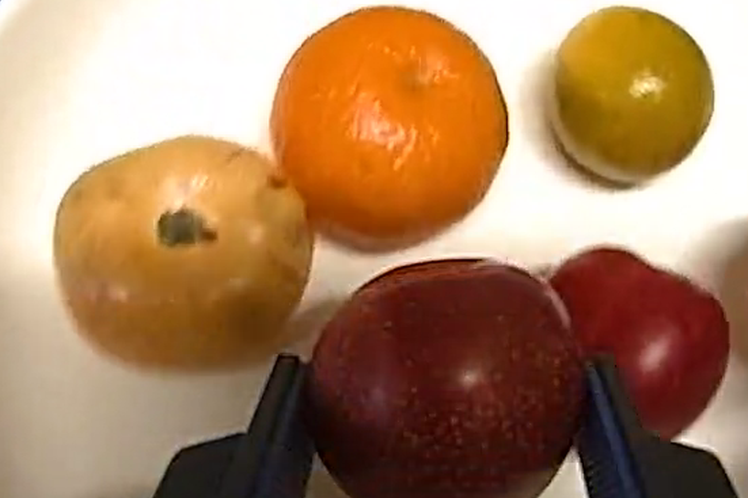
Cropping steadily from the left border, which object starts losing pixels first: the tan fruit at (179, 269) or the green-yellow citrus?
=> the tan fruit
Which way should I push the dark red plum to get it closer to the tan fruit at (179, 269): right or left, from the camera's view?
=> left
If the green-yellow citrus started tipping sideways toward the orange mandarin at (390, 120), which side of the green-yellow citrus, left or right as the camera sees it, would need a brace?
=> left
